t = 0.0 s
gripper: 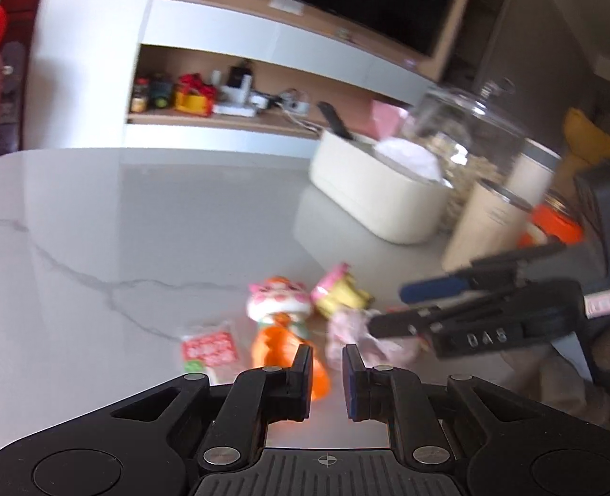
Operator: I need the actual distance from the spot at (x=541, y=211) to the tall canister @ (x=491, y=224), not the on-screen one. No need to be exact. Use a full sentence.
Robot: The spot at (x=541, y=211) and the tall canister @ (x=491, y=224) sit about 22 centimeters from each other.
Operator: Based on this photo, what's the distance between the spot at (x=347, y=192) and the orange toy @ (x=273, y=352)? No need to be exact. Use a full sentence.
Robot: The spot at (x=347, y=192) and the orange toy @ (x=273, y=352) are 34 centimeters apart.
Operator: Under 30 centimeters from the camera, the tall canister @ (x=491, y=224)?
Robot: no
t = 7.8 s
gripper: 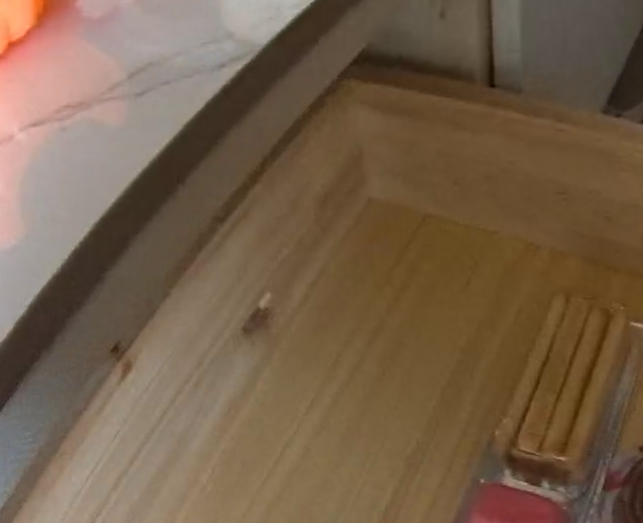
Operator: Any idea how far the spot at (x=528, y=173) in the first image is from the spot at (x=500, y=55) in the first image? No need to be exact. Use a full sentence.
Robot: Measured point to point, the spot at (x=528, y=173) in the first image and the spot at (x=500, y=55) in the first image are 242 centimeters apart.
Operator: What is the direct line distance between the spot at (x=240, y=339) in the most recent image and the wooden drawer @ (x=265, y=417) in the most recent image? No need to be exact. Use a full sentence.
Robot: The Euclidean distance from the spot at (x=240, y=339) in the most recent image to the wooden drawer @ (x=265, y=417) in the most recent image measures 3 centimeters.
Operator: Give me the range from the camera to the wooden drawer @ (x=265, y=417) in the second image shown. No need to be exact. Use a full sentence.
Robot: By my estimate, the wooden drawer @ (x=265, y=417) in the second image shown is 28 centimeters from the camera.
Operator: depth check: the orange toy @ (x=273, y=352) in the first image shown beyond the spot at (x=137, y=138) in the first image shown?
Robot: no
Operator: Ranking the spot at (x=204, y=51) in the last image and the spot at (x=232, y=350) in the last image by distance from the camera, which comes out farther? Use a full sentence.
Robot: Given the spot at (x=204, y=51) in the last image and the spot at (x=232, y=350) in the last image, the farther one from the lens is the spot at (x=232, y=350) in the last image.
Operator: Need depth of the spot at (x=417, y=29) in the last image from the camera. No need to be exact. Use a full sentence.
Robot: The range from the camera to the spot at (x=417, y=29) in the last image is 29 centimeters.
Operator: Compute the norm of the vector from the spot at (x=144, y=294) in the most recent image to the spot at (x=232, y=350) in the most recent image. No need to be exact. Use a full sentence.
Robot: Between the spot at (x=144, y=294) in the most recent image and the spot at (x=232, y=350) in the most recent image, the distance is 17 centimeters.
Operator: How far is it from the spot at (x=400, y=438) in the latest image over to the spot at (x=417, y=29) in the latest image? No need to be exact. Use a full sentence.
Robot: The vector from the spot at (x=400, y=438) in the latest image to the spot at (x=417, y=29) in the latest image has a length of 16 centimeters.
